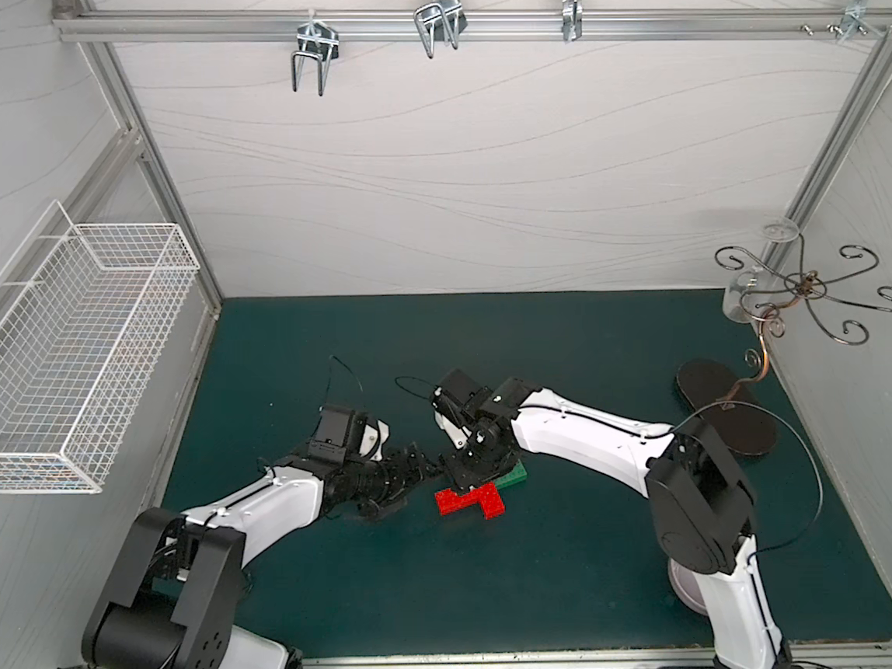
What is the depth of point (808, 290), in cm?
81.3
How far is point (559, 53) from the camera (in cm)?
88.3
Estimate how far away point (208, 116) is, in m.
0.94
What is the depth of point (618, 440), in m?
0.58
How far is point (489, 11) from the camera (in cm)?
82.4
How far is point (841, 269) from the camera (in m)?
0.83
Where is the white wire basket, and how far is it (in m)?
(44, 378), 0.703 m
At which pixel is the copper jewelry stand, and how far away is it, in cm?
(735, 409), 104.0 cm
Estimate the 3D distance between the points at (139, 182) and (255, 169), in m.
0.20
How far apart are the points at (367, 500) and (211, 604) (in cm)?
36.2
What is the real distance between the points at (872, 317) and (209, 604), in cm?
85.0
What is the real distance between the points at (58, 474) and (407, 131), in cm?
70.3
